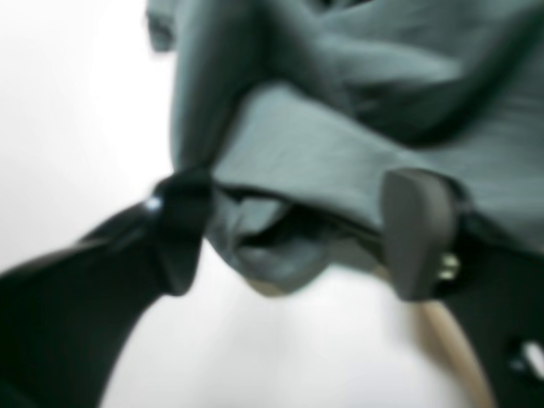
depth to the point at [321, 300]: 17.1 cm
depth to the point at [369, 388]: 16.0 cm
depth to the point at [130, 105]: 21.5 cm
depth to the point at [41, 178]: 23.0 cm
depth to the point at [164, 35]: 21.1 cm
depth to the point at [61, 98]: 23.4 cm
